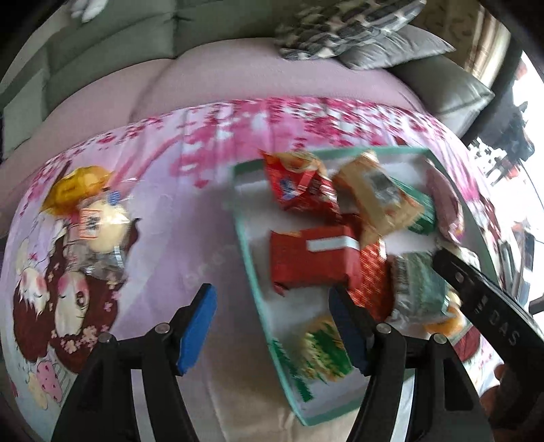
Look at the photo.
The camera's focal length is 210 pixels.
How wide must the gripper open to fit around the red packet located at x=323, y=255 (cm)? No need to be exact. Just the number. 4
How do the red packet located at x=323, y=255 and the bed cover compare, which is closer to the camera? red packet
